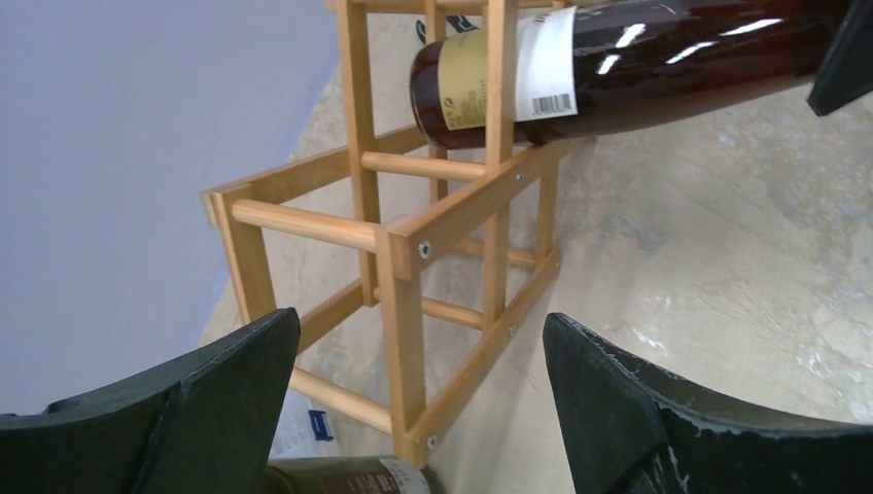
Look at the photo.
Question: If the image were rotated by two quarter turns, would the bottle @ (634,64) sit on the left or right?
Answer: left

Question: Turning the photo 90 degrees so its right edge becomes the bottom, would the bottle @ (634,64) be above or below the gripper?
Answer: below

